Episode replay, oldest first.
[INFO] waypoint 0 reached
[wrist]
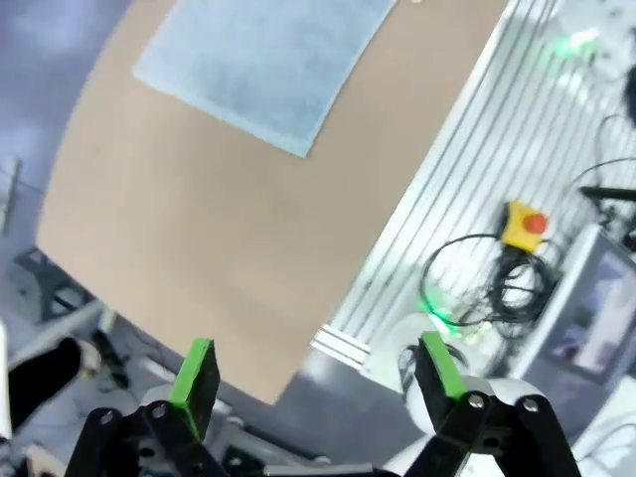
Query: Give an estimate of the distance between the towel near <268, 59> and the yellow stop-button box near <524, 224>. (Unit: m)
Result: 0.524 m.
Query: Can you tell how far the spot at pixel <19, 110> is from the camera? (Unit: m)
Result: 1.447 m.
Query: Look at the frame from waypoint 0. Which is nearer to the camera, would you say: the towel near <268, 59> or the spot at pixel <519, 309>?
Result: The towel near <268, 59>.
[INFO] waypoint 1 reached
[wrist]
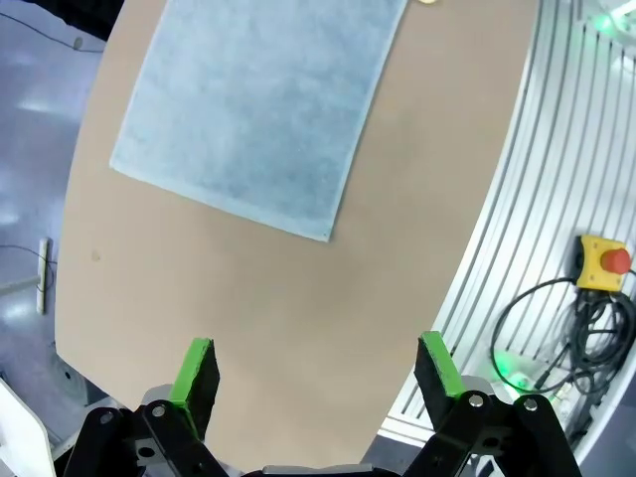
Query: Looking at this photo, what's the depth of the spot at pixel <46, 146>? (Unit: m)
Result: 1.574 m.
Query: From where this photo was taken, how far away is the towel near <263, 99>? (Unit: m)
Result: 0.413 m.
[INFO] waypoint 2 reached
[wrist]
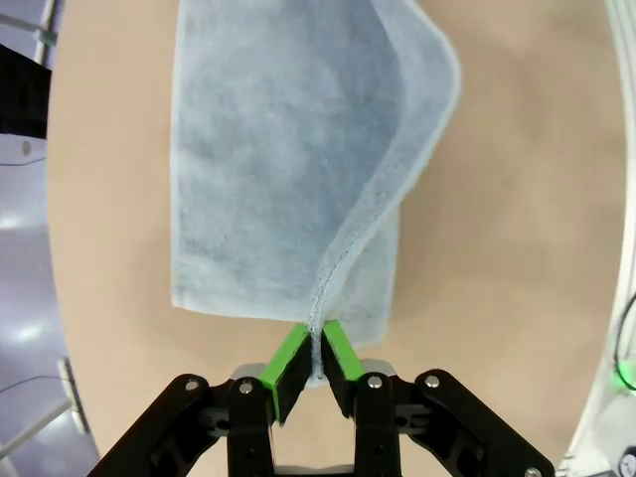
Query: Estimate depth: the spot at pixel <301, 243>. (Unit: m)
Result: 0.291 m.
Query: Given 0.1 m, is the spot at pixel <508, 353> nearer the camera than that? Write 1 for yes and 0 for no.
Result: 0
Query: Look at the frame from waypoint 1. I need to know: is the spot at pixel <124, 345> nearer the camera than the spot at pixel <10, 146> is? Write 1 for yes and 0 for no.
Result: 1
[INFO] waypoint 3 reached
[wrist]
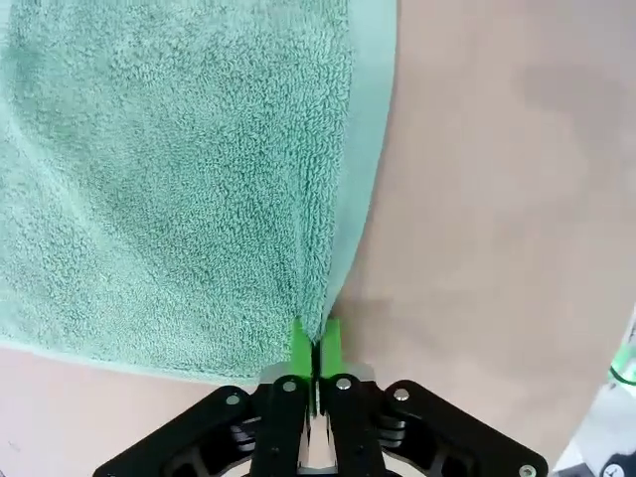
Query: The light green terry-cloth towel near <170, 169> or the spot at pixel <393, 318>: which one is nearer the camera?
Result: The light green terry-cloth towel near <170, 169>.
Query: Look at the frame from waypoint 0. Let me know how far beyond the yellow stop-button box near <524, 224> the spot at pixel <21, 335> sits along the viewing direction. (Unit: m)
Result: 1.062 m.
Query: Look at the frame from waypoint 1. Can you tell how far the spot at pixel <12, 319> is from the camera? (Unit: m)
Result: 1.842 m.
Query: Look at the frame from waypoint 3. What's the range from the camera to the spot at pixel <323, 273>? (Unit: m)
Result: 0.143 m.
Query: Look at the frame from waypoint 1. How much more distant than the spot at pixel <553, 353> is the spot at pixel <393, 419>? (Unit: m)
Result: 0.080 m.
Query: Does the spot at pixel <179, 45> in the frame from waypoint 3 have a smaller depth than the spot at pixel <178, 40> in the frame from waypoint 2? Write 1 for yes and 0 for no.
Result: 1
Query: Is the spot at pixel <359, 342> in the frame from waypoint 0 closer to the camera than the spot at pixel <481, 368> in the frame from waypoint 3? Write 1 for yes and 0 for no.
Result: 0
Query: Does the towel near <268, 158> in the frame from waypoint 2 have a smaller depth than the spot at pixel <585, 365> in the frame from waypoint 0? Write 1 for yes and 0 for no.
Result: 1
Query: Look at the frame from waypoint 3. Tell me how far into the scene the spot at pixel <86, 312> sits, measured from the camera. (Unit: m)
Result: 0.159 m.
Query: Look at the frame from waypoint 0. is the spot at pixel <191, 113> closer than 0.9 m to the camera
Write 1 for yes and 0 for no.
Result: 1
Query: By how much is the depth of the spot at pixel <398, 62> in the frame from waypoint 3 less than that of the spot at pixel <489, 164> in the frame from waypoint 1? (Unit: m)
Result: 0.250 m.
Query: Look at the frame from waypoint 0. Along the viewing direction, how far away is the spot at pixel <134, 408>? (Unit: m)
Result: 1.749 m.
